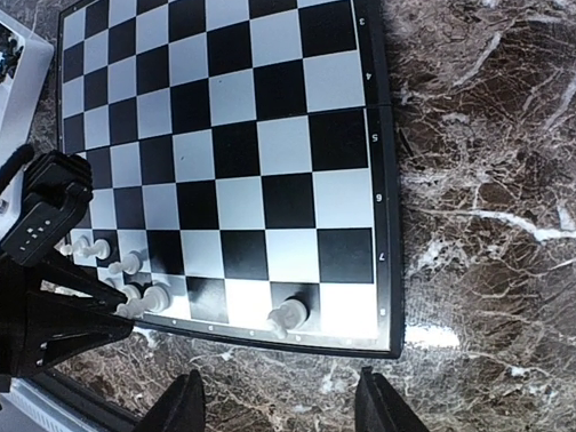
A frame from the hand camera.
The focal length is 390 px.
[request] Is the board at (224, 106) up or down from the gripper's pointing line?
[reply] up
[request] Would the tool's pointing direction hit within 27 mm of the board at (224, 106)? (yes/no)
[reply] no
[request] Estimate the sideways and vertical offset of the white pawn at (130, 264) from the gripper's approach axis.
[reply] 109 mm to the left, then 75 mm down
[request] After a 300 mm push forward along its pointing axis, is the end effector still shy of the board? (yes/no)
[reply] no
